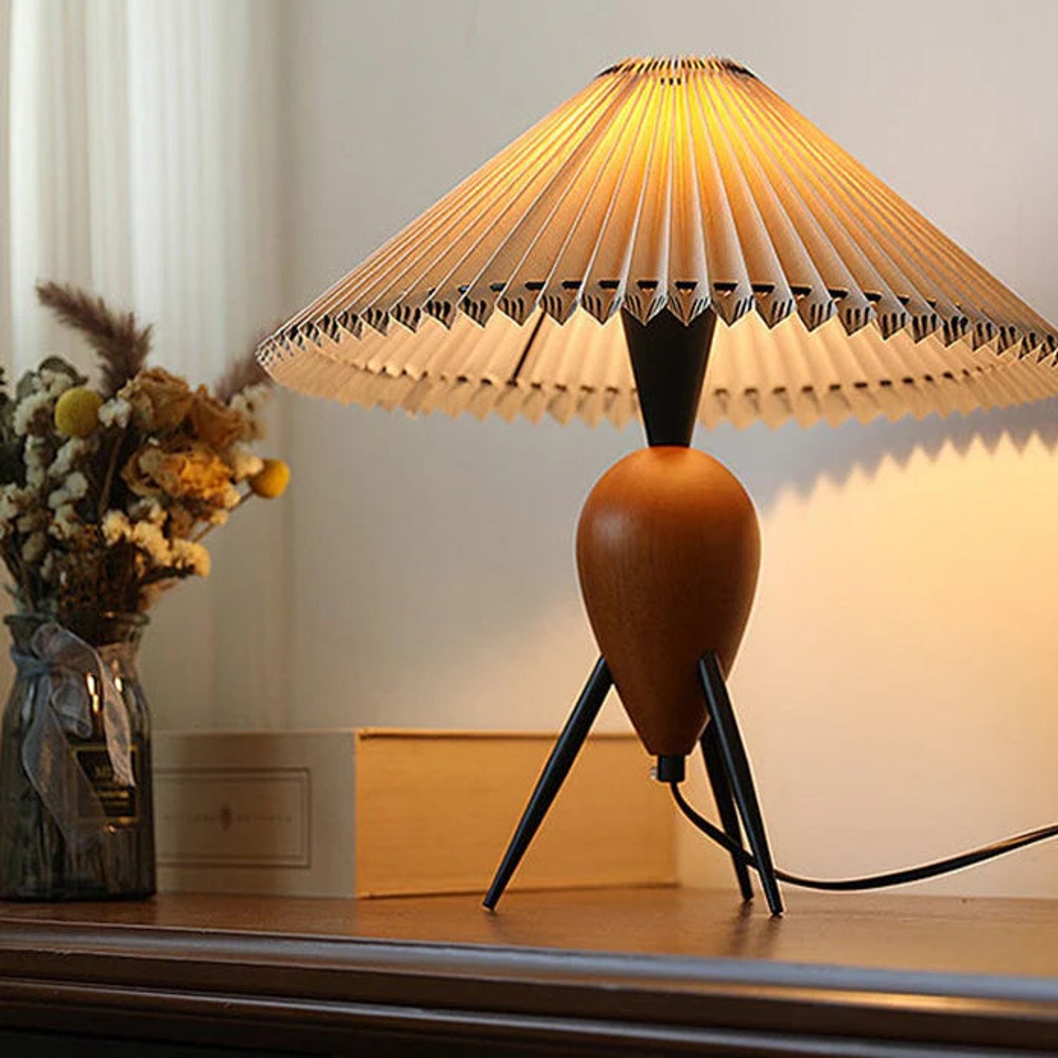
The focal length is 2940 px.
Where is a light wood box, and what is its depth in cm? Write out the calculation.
Position in the image: (400, 810)
Edges: (158, 806), (674, 820)
Apparent size = √((674 − 158)² + (820 − 806)²) = 516 px
Real size ≈ 28.0 cm
Depth = focal length × real size ÷ apparent size = 2940 × 28.0 ÷ 516 = 159.5 cm
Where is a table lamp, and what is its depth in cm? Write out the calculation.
Position in the image: (674, 332)
Edges: (692, 58), (741, 891)
Apparent size = √((741 − 692)² + (891 − 58)²) = 834 px
Real size ≈ 39.5 cm
Depth = focal length × real size ÷ apparent size = 2940 × 39.5 ÷ 834 = 139.2 cm
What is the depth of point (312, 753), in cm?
156.6
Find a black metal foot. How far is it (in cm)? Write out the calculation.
Position in the image: (741, 774)
Edges: (707, 652), (777, 914)
Apparent size = √((777 − 707)² + (914 − 652)²) = 271 px
Real size ≈ 12.6 cm
Depth = focal length × real size ÷ apparent size = 2940 × 12.6 ÷ 271 = 136.7 cm
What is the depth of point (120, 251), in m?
1.825
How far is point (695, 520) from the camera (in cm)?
138.2
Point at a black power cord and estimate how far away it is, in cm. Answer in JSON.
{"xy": [918, 870], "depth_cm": 146.0}
